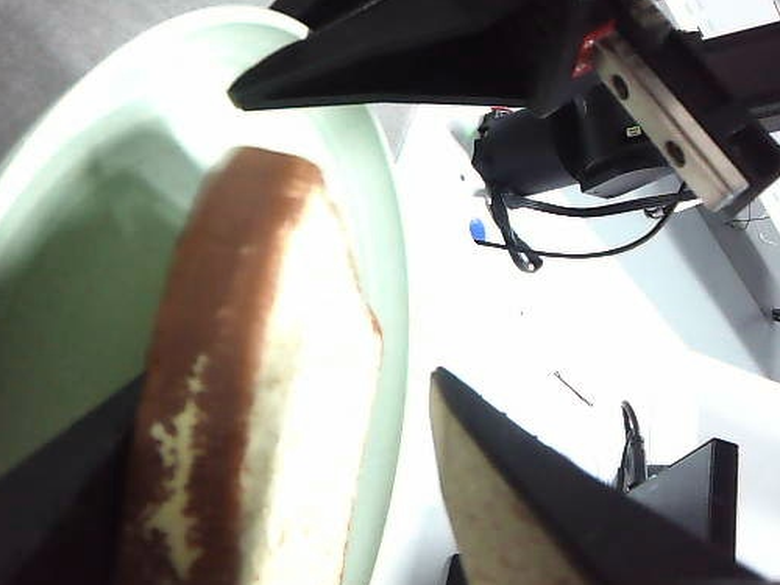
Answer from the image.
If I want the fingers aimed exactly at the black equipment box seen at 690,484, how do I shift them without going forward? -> 198 millimetres to the right and 180 millimetres down, then it's aligned.
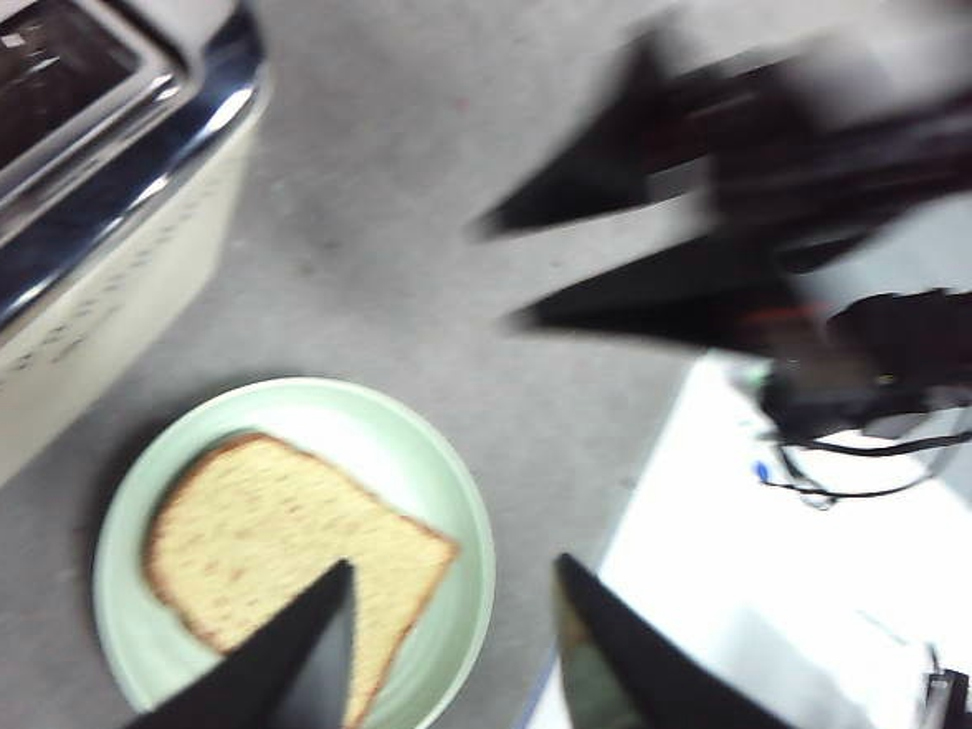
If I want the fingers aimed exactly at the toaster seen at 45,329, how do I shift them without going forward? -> 133 millimetres to the left and 6 millimetres up, then it's aligned.
